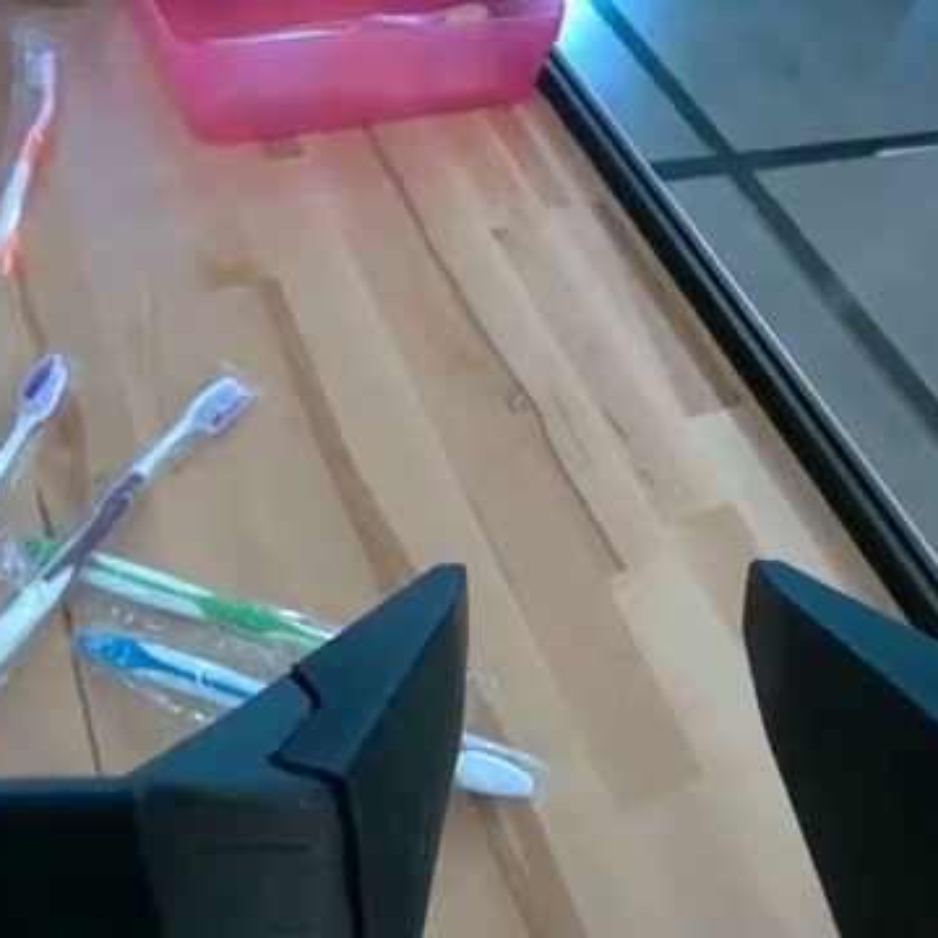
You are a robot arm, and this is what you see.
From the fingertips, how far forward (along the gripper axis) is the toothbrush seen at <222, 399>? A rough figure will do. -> 29 cm
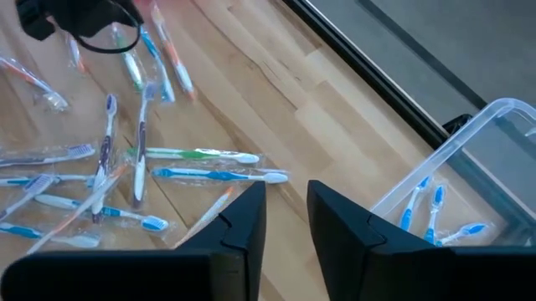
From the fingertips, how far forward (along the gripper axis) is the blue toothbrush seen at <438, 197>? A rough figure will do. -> 24 cm
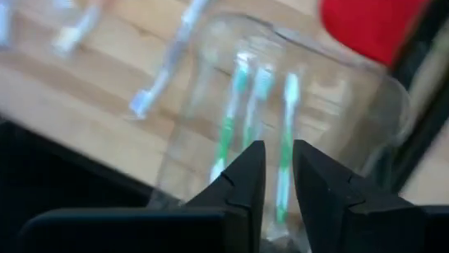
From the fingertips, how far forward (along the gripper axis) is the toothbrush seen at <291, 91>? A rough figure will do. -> 19 cm
